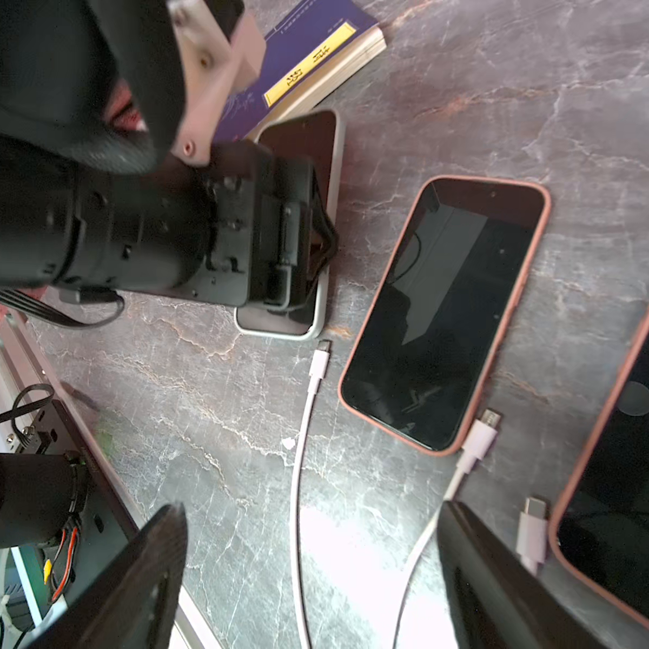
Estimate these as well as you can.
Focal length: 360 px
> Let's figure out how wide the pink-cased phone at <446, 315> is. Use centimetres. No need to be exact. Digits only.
7
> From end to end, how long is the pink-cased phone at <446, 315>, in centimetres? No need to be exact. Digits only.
15
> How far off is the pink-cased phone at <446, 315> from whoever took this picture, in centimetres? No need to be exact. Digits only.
21
